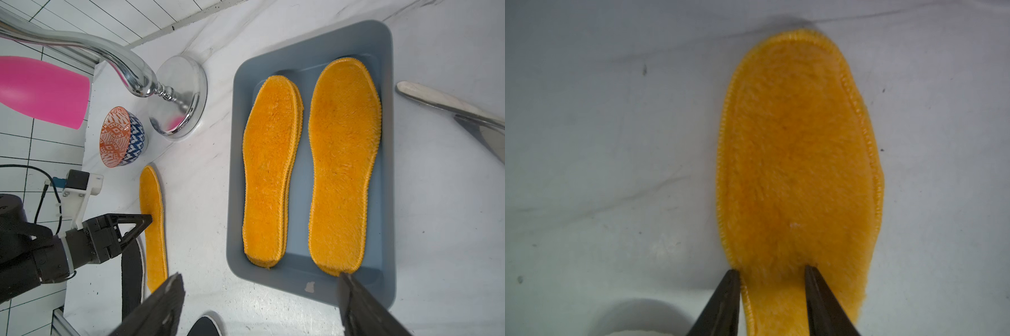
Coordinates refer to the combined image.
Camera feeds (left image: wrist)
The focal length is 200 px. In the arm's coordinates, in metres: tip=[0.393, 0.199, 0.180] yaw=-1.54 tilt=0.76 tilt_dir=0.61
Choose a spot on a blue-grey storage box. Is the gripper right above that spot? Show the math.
Blue-grey storage box: at (388, 151)
Where the gripper would land: (322, 239)
Offset right in the image ≈ 0.071 m
Offset up in the image ≈ 0.087 m
Image right, in the arm's axes = (cos(yaw), sin(yaw)) = (cos(-1.54), sin(-1.54)) = (0.031, -1.000)
Image up, in the arm's axes = (-sin(yaw), cos(yaw)) = (1.000, 0.031)
Move = offset right · image right + offset up · image up = 0.071 · (0.031, -1.000) + 0.087 · (1.000, 0.031) = (0.089, -0.068) m
New position = tip + move = (0.393, 0.199) + (0.089, -0.068) = (0.482, 0.131) m
Length of the move = √(0.089² + (-0.068)²) = 0.112 m
Lined up (within 0.02 m)? 0.112 ≥ 0.02, so no
